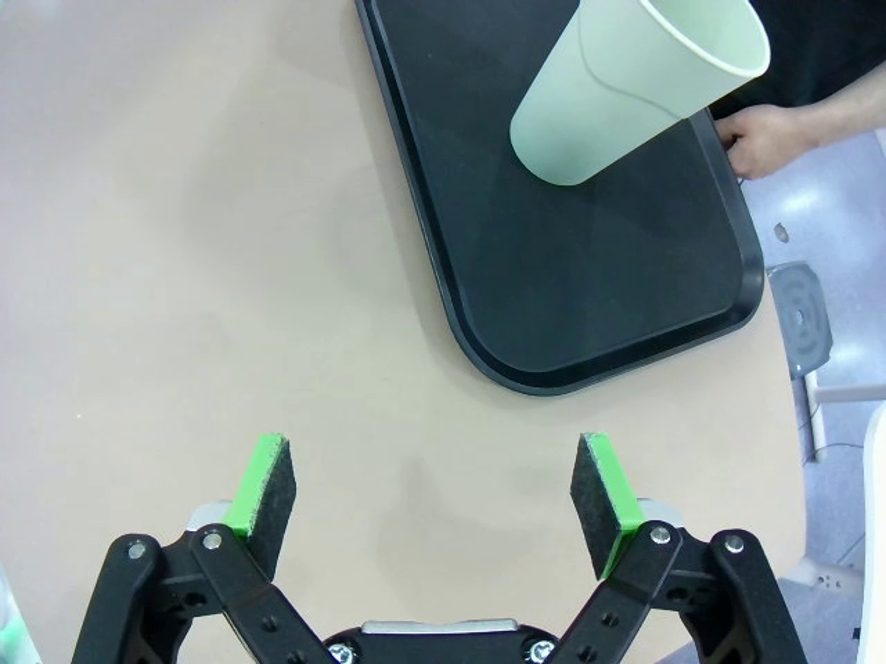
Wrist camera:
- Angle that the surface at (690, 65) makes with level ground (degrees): 85
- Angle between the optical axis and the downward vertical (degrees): 15
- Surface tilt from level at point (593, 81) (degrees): 87
